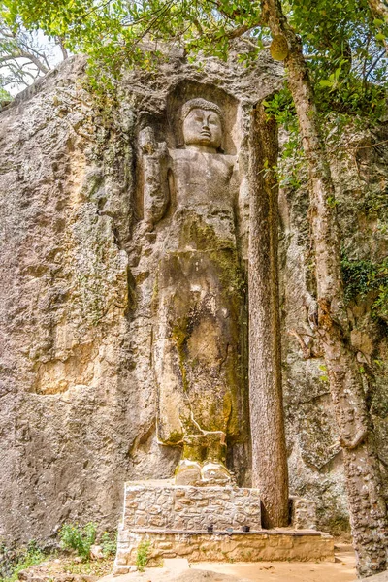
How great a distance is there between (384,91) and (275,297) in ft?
9.15

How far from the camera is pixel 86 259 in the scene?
8500 millimetres

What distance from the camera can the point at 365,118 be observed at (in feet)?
22.8

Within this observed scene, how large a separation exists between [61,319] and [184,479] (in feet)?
10.0

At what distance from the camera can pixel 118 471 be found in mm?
7629

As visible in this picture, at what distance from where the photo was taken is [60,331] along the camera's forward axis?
816cm

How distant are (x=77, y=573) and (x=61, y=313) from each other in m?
3.52

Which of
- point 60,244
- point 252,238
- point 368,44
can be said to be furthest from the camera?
point 60,244

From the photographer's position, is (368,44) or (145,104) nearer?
(368,44)

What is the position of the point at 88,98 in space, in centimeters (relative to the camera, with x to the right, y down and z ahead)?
(-175, -321, 932)

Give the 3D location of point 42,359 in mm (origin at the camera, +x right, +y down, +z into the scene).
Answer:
(-2175, 980, 8023)

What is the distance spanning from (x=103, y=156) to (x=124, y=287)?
2.26m

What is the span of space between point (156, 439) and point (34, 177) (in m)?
4.53

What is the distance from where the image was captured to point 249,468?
25.3 feet

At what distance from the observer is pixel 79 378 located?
806 cm

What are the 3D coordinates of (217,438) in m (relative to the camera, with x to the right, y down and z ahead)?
(0.30, 1.87, 7.09)

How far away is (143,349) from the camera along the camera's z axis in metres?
8.23

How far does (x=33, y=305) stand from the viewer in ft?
27.1

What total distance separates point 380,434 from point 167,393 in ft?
9.67

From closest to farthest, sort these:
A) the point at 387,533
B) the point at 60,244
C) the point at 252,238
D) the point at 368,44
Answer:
the point at 387,533 < the point at 368,44 < the point at 252,238 < the point at 60,244

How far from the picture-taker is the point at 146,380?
806cm

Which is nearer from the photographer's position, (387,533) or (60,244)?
(387,533)

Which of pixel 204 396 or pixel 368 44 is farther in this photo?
pixel 204 396
